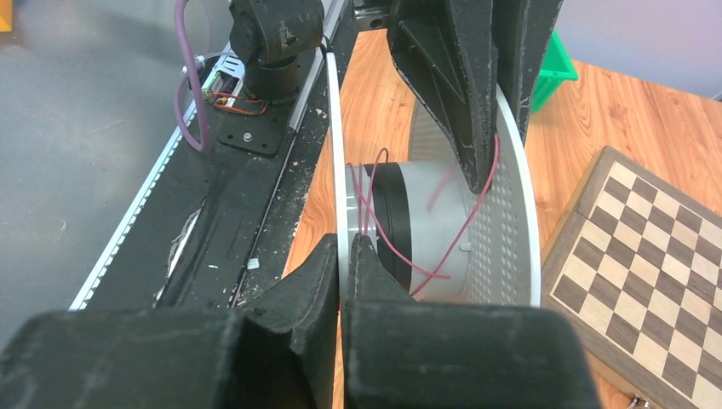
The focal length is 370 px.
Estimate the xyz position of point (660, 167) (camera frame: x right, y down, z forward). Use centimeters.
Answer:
(44.7, -5.2, 53.4)

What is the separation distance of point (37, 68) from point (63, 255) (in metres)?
0.25

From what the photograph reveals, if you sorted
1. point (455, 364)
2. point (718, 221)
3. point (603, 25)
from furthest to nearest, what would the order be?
point (603, 25) → point (718, 221) → point (455, 364)

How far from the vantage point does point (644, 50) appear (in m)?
0.62

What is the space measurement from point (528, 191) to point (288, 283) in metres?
0.09

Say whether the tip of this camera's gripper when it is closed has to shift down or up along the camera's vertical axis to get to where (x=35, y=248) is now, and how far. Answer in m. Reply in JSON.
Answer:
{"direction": "down", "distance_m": 0.024}

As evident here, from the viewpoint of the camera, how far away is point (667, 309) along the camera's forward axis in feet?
1.28

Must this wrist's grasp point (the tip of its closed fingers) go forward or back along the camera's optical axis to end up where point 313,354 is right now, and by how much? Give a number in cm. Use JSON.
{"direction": "back", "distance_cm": 8.4}

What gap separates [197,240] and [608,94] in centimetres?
65.9

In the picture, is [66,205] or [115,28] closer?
[66,205]

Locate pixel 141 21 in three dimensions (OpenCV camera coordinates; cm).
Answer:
(-29.3, -24.5, 49.1)

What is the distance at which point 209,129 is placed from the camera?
0.42 meters

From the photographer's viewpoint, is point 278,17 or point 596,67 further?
point 596,67

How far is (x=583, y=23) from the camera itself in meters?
0.60

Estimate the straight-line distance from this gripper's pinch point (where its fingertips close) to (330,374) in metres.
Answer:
0.07

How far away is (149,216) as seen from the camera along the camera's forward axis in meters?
0.36

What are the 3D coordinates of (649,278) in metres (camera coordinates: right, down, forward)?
(0.327, 0.085, 0.406)

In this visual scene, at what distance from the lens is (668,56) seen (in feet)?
2.06

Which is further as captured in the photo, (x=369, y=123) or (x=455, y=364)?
(x=369, y=123)

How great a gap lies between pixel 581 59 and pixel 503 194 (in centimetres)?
66.4

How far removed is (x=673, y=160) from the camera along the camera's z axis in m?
0.55

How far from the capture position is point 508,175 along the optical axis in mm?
137

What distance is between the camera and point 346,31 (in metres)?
0.57

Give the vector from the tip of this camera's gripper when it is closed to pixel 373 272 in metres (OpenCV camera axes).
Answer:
(0.010, 0.002, -0.045)

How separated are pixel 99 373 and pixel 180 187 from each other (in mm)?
391

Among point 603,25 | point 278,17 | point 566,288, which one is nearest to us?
point 278,17

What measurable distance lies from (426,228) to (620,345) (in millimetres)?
323
